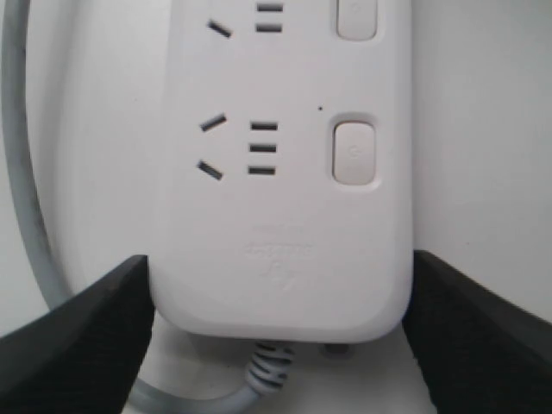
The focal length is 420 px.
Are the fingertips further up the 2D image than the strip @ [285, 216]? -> No.
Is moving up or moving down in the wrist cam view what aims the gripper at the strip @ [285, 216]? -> Head up to aim at the strip @ [285, 216].
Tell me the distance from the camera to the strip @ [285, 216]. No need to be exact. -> The depth is 11 centimeters.
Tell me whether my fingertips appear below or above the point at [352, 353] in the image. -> The fingertips appear above the point at [352, 353] in the image.
